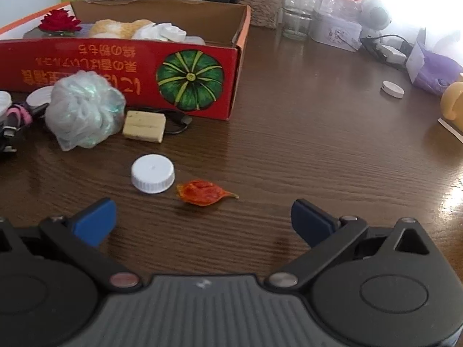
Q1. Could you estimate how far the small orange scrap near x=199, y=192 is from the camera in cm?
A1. 16.7 cm

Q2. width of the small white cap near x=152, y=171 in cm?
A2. 3.0 cm

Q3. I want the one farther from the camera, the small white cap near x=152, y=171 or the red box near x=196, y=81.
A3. The red box

